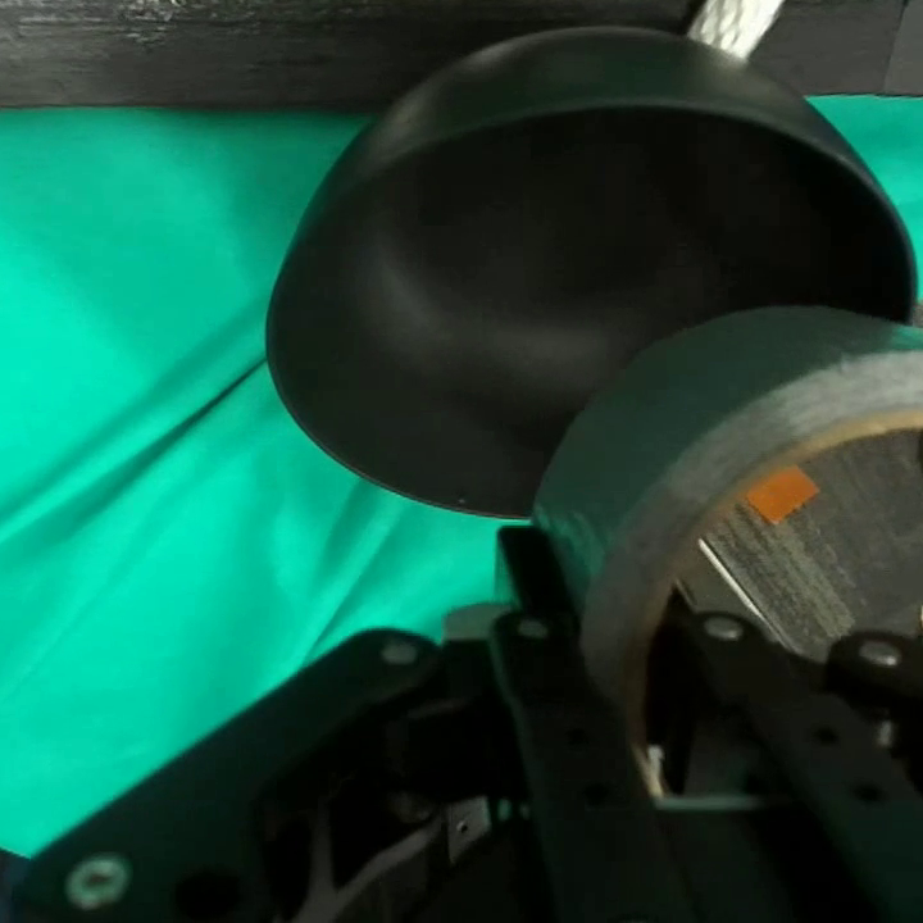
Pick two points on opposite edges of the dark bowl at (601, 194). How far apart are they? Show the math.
Physical size: about 14.4 cm
Opposite edges: (282, 397), (822, 117)
Size in the image = sqrt((822 - 282)^2 + (397 - 117)^2) = 608 px
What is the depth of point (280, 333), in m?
0.237
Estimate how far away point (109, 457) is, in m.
0.318
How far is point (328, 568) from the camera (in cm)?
34.7
